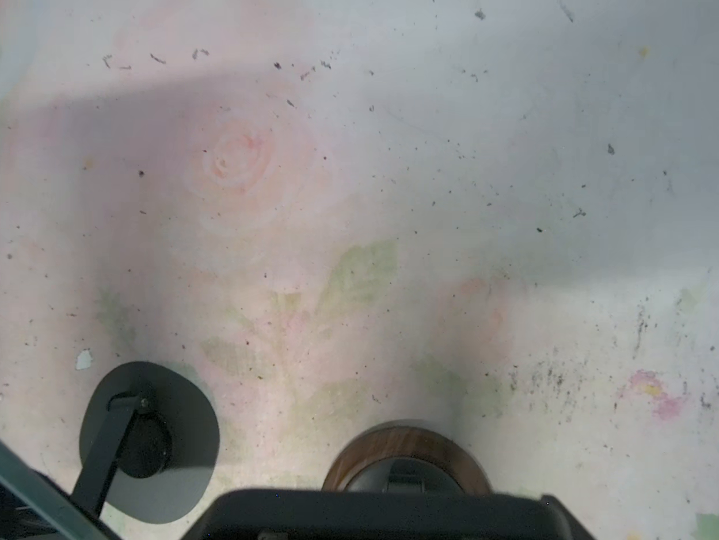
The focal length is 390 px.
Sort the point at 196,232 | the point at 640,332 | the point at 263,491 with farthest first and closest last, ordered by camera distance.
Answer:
1. the point at 196,232
2. the point at 640,332
3. the point at 263,491

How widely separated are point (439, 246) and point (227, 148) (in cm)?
12.6

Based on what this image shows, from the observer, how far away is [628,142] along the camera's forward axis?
189mm

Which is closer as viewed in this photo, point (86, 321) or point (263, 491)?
point (263, 491)

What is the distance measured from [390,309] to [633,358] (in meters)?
0.122

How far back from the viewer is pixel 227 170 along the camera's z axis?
22.1 centimetres

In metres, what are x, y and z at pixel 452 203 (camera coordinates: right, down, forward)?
(0.048, -0.031, 0.201)

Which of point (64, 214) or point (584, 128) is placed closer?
point (584, 128)

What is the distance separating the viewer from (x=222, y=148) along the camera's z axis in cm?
22.2

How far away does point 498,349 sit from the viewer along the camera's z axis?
0.638 feet

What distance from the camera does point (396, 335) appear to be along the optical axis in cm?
20.3

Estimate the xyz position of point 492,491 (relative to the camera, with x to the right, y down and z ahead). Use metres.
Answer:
(0.069, 0.107, 0.192)

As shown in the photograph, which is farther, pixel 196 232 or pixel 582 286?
pixel 196 232

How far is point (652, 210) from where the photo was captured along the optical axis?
0.186 meters

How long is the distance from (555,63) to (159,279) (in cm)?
23.5

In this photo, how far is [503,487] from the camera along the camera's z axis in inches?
7.55

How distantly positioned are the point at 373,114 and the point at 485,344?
126 mm

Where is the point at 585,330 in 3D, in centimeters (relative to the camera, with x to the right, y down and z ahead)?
(11.4, 2.9, 18.8)

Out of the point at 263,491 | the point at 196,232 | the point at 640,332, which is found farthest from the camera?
the point at 196,232

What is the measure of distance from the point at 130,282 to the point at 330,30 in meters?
0.171

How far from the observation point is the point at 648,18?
0.623 feet

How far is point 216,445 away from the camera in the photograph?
216 mm

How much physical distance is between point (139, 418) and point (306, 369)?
0.096 meters
